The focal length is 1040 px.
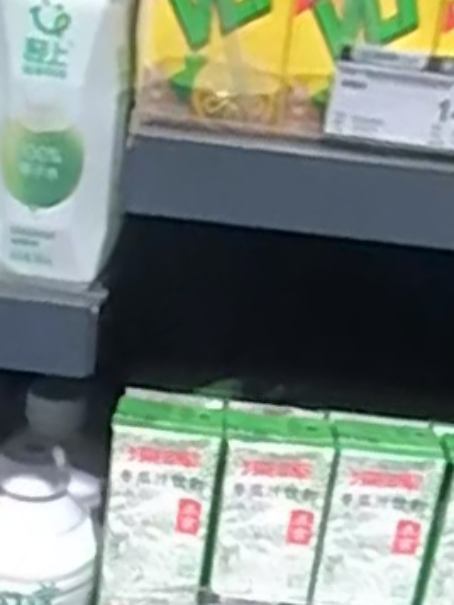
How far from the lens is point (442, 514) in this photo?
0.545 metres

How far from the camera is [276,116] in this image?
493 mm

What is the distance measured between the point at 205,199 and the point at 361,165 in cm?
7.4

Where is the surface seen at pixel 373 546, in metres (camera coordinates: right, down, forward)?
(0.078, 0.130, 0.550)

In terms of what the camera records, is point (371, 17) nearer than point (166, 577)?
Yes

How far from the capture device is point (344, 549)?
55.1cm

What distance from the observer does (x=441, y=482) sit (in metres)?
0.540

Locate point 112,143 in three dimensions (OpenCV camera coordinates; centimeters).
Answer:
(-5.3, -7.3, 48.5)

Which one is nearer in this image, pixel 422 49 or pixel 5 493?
pixel 422 49

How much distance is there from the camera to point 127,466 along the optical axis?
20.93 inches

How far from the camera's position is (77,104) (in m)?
0.470

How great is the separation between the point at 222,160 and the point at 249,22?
0.067m

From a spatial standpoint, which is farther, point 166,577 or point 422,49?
point 166,577

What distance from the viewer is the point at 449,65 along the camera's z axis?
0.479 metres

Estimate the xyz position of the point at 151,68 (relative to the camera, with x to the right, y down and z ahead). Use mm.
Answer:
(-35, -106, 486)

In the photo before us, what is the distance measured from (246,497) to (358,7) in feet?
0.800

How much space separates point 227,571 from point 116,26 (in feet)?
0.927

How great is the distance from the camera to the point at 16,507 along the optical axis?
0.567 m

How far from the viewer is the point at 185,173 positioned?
1.554 ft

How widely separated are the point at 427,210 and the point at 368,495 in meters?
0.151

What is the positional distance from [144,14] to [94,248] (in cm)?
10.9
